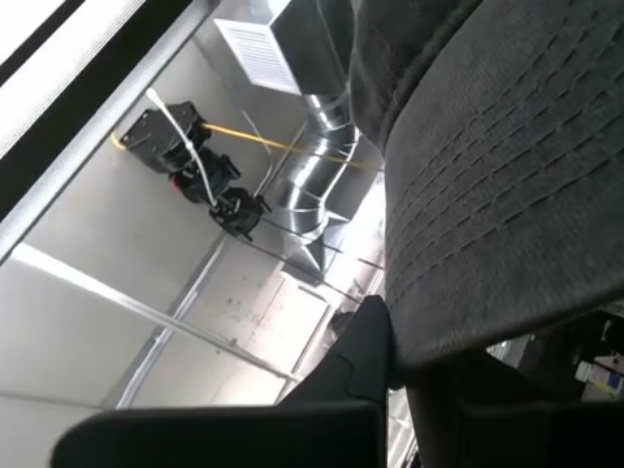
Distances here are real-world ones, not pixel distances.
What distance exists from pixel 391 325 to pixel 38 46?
962mm

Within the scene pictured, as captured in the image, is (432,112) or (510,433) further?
(432,112)

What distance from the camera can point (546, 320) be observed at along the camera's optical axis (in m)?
0.061

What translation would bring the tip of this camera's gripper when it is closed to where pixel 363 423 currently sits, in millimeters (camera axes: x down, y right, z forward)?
(-4, -16, -73)

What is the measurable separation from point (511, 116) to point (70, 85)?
3.106 feet

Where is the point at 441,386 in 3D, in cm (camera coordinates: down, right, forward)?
(2.4, 2.0, 6.4)

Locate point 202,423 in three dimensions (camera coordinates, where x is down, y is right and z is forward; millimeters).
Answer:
(16, -9, 35)

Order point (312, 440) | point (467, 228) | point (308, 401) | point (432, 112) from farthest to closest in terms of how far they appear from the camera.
1. point (432, 112)
2. point (467, 228)
3. point (308, 401)
4. point (312, 440)

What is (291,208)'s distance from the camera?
2.411 metres

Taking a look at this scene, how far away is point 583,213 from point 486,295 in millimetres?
20

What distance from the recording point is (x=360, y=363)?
0.069 metres

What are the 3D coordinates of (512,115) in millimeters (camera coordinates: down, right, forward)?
(-24, 40, 82)

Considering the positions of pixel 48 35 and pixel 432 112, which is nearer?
pixel 432 112

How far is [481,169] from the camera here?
3.27 inches

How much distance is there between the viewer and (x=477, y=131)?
8.7 cm

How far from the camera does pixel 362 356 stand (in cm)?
7.1

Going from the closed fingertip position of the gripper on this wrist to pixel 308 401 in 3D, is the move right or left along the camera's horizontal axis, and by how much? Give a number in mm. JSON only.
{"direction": "left", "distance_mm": 20}

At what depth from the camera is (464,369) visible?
0.212 feet

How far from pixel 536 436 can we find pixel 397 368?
44 millimetres

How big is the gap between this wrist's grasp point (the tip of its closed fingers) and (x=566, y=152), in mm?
57

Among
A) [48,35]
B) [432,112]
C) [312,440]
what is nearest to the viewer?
[312,440]

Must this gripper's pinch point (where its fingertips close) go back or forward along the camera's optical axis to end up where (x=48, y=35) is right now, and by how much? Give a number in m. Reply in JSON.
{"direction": "forward", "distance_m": 0.710}

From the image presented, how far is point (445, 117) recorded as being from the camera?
98 mm

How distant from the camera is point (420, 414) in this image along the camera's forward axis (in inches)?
3.05

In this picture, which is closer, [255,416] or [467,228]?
[255,416]
